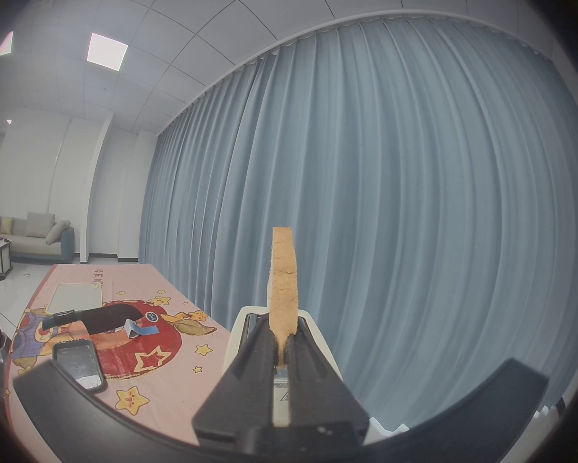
Quick one: depth of the spot at (186, 181)? Round it. 162 cm
Quick one: depth of the spot at (238, 223)? Round it. 111 cm
Quick one: depth of the spot at (359, 293)? Round it. 67 cm
Quick one: depth of the spot at (303, 285)? Round it. 82 cm
Quick one: depth of the spot at (429, 169)? Round it. 55 cm
Quick one: depth of the spot at (425, 231)? Round it. 56 cm
